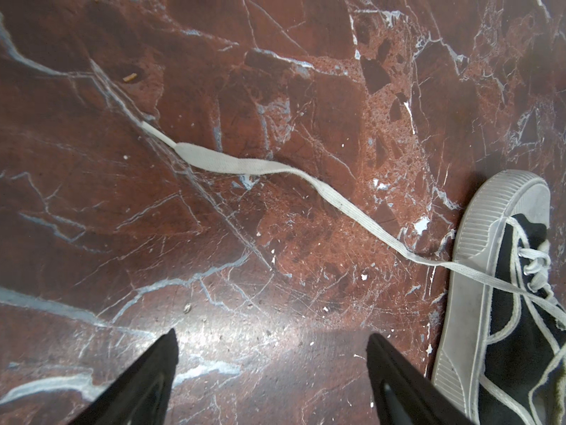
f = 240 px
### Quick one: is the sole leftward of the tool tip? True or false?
False.

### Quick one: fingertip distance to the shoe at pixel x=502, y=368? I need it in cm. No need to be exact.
23

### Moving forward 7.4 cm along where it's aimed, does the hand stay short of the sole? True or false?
True.

